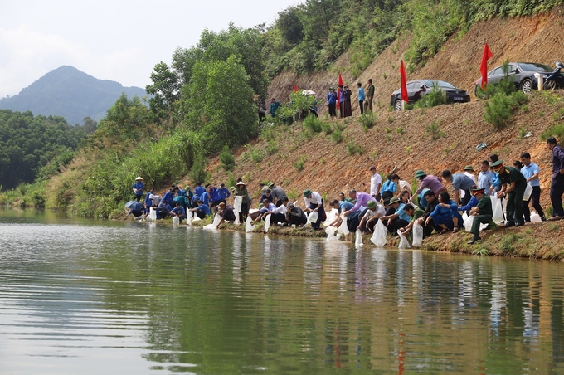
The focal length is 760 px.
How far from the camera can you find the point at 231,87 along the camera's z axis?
45.5m

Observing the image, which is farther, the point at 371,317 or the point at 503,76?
the point at 503,76

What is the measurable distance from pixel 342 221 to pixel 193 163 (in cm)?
2552

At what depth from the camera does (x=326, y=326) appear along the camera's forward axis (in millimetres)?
7793

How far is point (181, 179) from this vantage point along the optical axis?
45.0 meters

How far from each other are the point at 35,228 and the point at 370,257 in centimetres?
1571

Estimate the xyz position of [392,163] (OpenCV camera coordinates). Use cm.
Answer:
(420, -90, 2880)

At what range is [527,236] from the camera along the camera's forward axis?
16.9 m

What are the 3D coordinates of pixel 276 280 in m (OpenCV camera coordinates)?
(-0.08, 1.45, 11.90)

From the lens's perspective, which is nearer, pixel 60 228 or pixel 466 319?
pixel 466 319

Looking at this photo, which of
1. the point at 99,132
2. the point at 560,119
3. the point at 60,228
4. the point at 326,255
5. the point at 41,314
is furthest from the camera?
the point at 99,132

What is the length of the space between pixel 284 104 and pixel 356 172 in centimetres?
2102

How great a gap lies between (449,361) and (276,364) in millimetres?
1460

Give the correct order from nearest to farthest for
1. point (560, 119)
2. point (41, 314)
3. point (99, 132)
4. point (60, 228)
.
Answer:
point (41, 314)
point (560, 119)
point (60, 228)
point (99, 132)

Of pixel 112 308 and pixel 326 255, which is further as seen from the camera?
pixel 326 255

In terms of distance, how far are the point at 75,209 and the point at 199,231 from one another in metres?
27.2

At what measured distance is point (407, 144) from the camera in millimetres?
29547

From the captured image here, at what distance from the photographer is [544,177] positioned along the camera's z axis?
69.6 ft

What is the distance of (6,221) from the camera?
33938mm

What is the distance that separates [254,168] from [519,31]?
1489 cm

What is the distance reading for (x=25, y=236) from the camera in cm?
2286

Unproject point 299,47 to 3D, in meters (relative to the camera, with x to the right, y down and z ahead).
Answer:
(1.48, -11.60, 62.97)

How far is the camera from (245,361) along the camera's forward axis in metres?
6.15
